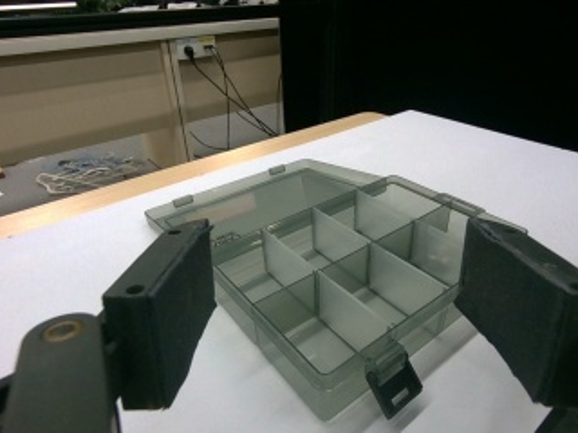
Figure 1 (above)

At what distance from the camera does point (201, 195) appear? 425 mm.
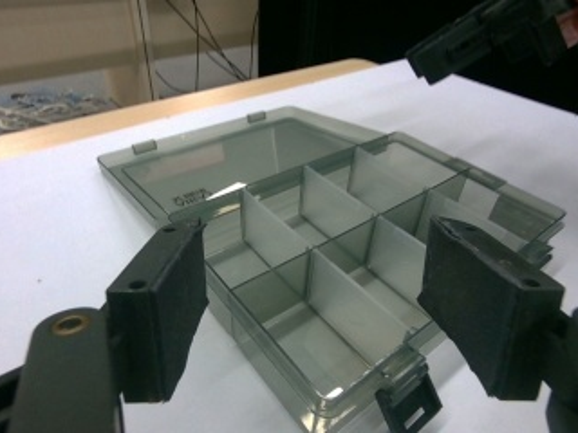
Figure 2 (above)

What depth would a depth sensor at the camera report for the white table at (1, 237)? 248 mm.
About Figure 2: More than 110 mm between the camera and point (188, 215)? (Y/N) Y.
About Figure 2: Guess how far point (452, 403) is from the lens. 179 mm.
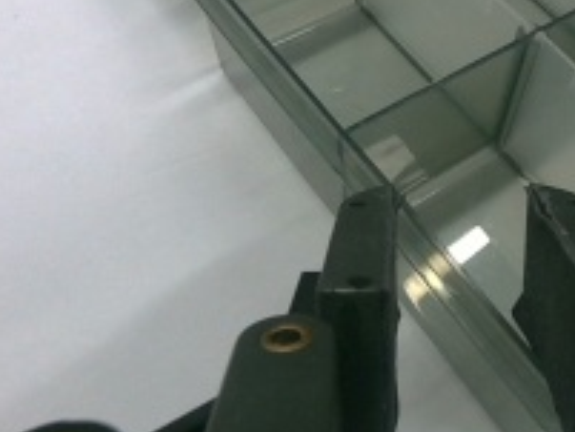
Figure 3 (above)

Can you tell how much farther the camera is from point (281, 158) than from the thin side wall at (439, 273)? 69 mm.
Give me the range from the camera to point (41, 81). 180 mm.
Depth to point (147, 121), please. 170 mm.
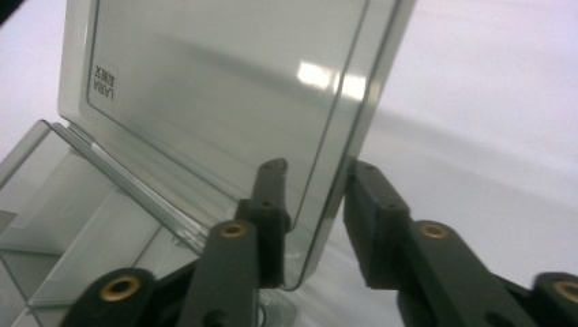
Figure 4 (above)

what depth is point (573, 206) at 119 mm.
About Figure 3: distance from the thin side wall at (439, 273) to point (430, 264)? 3 mm.
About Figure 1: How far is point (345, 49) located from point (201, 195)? 1098 mm.
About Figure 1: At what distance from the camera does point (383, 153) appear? 513 mm.
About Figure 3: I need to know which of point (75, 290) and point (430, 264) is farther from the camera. Point (75, 290).
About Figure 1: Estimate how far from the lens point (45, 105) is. 1412 mm.
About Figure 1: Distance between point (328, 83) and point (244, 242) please 1219 mm.
